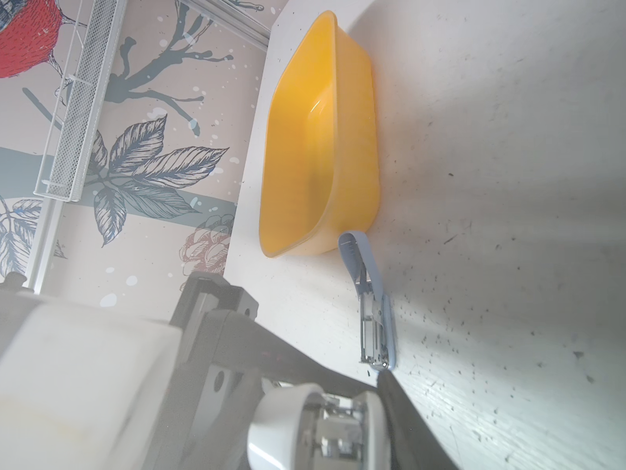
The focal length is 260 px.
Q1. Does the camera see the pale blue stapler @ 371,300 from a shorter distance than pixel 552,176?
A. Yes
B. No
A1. B

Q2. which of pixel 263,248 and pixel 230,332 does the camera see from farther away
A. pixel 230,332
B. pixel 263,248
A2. B

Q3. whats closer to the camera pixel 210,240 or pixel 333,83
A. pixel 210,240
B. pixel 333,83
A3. B

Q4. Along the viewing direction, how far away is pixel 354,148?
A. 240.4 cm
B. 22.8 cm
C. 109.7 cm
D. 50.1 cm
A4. B

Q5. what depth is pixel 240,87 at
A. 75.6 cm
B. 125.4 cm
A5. A

